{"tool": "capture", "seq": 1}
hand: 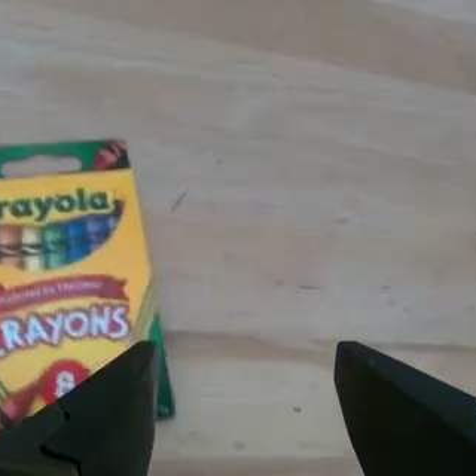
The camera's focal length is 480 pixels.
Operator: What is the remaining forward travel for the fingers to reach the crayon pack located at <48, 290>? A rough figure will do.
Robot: 0.07 m.
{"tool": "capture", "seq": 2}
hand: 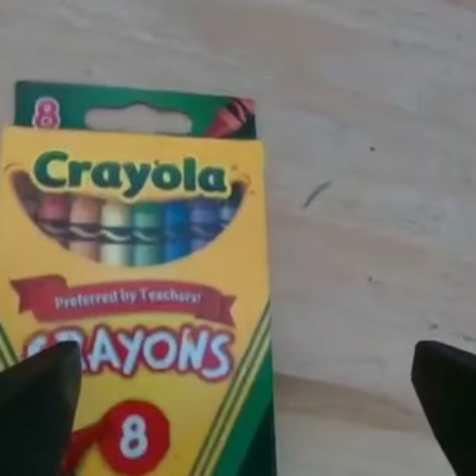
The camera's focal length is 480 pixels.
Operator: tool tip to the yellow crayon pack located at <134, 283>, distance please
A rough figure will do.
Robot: 0.04 m.
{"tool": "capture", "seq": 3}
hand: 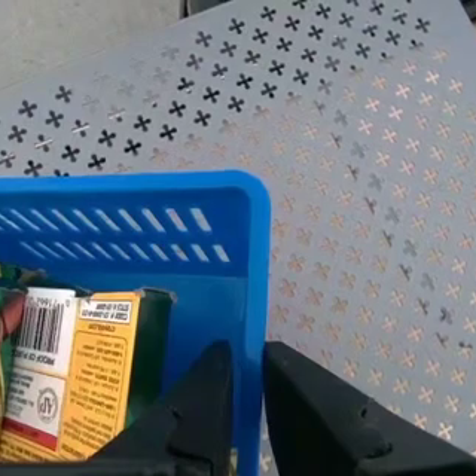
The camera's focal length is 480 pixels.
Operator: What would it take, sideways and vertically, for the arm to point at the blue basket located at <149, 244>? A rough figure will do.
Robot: Left 0.03 m / up 0.01 m.
